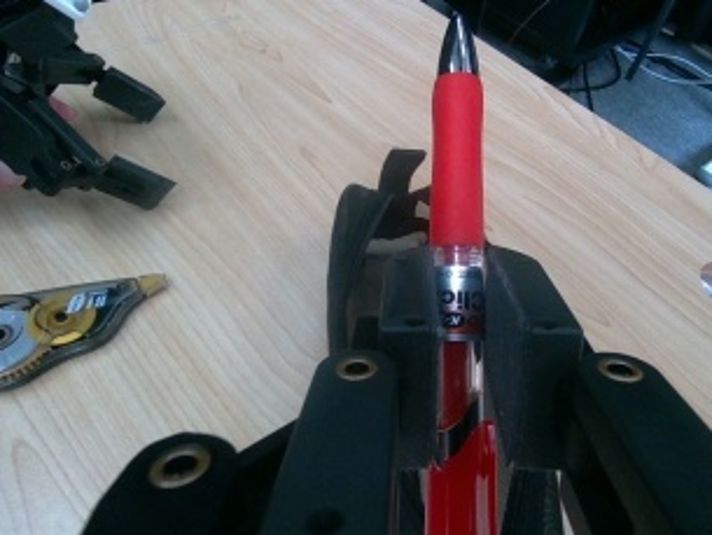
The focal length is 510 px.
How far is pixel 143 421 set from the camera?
0.827ft

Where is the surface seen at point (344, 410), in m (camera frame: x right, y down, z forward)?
(-0.001, 0.018, 0.066)

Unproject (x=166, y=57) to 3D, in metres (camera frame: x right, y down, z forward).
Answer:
(-0.157, -0.177, 0.444)

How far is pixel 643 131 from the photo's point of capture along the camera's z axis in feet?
4.766

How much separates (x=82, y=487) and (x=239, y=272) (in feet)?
0.429

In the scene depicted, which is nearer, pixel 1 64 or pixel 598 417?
pixel 598 417

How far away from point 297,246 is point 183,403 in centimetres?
11.5

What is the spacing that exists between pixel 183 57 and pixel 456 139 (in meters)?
0.387

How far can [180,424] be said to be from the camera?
252 mm

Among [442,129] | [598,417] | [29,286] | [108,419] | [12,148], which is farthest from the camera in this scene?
[29,286]

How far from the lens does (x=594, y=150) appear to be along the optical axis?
1.335ft

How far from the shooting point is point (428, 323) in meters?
0.079

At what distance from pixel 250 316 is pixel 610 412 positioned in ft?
0.809

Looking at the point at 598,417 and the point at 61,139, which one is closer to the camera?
the point at 598,417

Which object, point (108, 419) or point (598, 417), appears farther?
point (108, 419)

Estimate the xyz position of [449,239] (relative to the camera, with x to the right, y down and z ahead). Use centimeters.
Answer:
(2.2, -0.6, 11.6)

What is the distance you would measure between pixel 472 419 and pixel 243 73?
1.337 feet

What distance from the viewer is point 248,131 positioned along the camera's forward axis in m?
0.390

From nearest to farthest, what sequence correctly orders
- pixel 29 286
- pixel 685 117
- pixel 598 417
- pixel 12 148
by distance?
1. pixel 598 417
2. pixel 12 148
3. pixel 29 286
4. pixel 685 117

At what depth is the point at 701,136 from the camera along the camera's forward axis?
146.7cm

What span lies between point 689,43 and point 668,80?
1.123 feet

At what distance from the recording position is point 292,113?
1.337ft

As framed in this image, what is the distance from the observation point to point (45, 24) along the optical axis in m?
0.270
